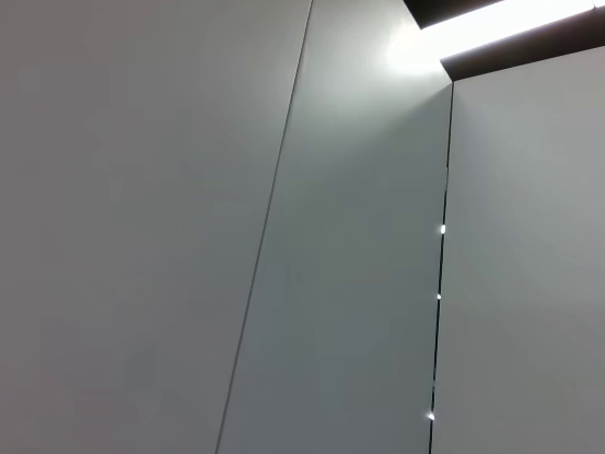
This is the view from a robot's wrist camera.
[request] Checking: how far is the spot at pixel x=548, y=0 from my camera right now? Roughly is fine. Reply in plain English.
[reply] Approximately 2629 millimeters.
[request] depth of the spot at pixel x=441, y=288
Roughly is fine. Reply in plain English.
[reply] Around 1008 millimeters.
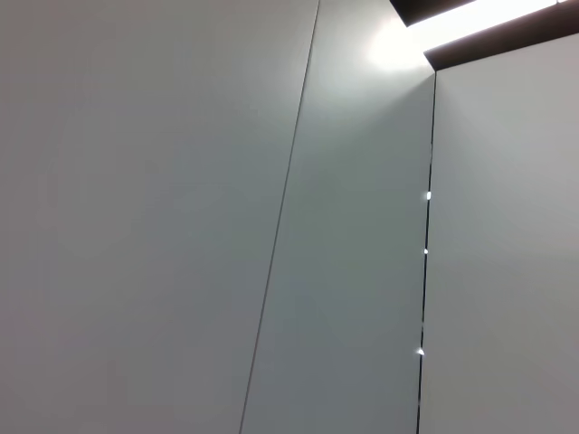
[request] Checking: how far is the spot at pixel x=478, y=123 from my camera right now? Roughly is fine. Reply in plain English.
[reply] Approximately 1077 millimeters.
[request] depth of the spot at pixel x=348, y=307
Roughly is fine. Reply in plain English.
[reply] Around 748 millimeters.
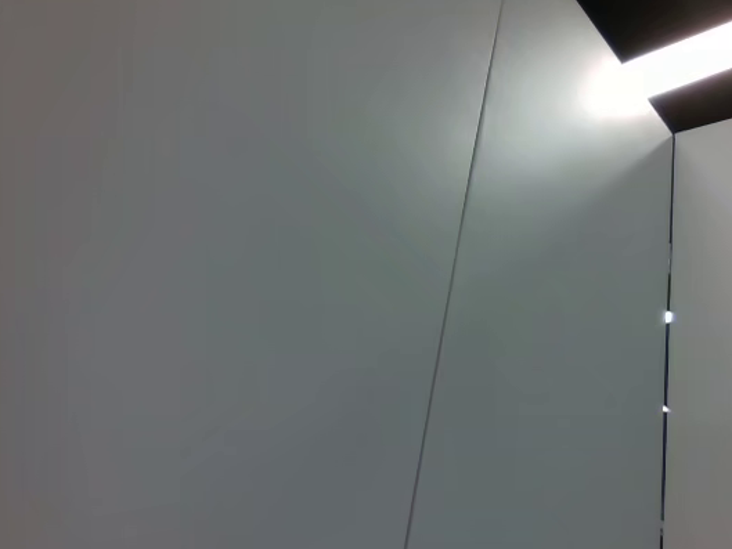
[request] Checking: how far is the spot at pixel x=69, y=336 from my camera right now? Roughly is fine. Reply in plain English.
[reply] Approximately 424 millimeters.
[request] depth of the spot at pixel x=675, y=452
Roughly is fine. Reply in plain English.
[reply] Around 968 millimeters.
